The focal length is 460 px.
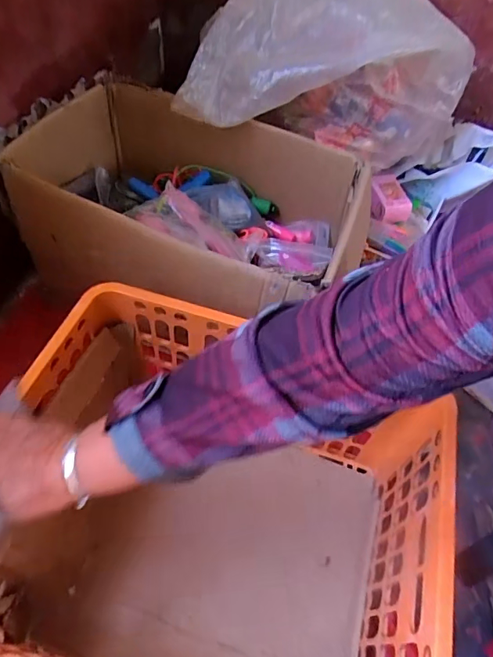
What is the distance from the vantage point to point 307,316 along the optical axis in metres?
0.321

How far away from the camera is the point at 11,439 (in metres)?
0.446

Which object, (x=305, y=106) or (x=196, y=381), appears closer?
(x=196, y=381)

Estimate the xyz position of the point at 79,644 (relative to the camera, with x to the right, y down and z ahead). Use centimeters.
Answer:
(-20.3, 38.4, 58.8)

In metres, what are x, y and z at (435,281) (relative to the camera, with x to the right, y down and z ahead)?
(0.104, -0.026, 0.245)

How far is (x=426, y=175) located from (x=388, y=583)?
2.820ft

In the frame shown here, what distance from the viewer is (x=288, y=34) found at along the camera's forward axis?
2.479 feet

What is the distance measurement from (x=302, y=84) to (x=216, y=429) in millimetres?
624

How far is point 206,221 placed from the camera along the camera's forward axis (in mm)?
774

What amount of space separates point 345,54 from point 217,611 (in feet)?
2.764

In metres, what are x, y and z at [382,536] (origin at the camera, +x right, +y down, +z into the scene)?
(0.181, 0.275, 0.619)

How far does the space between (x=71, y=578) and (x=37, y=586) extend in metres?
0.042

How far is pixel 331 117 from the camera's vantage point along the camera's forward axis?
2.855ft

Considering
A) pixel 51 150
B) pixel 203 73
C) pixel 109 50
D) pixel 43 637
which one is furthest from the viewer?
pixel 109 50

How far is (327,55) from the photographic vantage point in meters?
0.703

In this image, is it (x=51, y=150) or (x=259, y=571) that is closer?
(x=259, y=571)

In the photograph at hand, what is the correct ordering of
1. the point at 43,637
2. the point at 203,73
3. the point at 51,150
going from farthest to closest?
1. the point at 51,150
2. the point at 203,73
3. the point at 43,637

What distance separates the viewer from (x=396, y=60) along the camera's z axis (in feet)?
2.448

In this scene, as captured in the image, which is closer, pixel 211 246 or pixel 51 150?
pixel 211 246

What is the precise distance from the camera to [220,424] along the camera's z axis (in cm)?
36.5

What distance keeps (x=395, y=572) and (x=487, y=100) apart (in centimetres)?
110.7

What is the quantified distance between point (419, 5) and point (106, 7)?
71.0 cm

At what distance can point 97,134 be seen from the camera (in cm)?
90.3
